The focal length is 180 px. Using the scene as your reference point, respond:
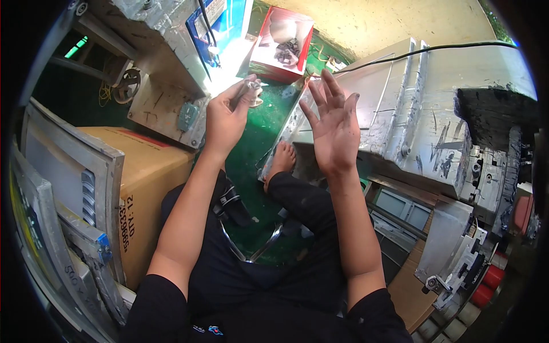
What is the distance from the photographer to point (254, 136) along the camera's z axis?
0.850 m

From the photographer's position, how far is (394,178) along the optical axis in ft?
1.158

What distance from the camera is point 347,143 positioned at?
227 millimetres

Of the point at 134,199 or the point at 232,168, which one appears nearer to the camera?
the point at 134,199

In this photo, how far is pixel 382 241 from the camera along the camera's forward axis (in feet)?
2.039

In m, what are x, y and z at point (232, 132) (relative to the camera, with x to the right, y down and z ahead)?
(-0.072, -0.068, 0.270)

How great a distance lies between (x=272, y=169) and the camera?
0.736 metres

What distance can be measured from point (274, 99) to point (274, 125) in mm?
138

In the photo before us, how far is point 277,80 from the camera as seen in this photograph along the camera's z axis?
0.777 metres

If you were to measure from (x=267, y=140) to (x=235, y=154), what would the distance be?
175 mm

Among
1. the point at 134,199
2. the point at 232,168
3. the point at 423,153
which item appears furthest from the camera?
the point at 232,168

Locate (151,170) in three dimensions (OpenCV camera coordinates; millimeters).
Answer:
(-303, -11, 343)

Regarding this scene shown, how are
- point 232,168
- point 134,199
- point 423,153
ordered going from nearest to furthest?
point 423,153 → point 134,199 → point 232,168

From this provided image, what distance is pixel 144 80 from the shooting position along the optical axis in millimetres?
538

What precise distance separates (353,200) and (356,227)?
5.4cm

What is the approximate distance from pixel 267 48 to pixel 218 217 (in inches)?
33.56

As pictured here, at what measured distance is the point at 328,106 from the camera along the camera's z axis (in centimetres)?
27.6

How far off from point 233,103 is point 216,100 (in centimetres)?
4.0

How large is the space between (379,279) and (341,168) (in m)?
0.255

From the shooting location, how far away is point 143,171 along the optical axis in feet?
1.005

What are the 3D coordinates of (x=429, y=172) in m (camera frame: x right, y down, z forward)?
(0.238, -0.004, 0.198)
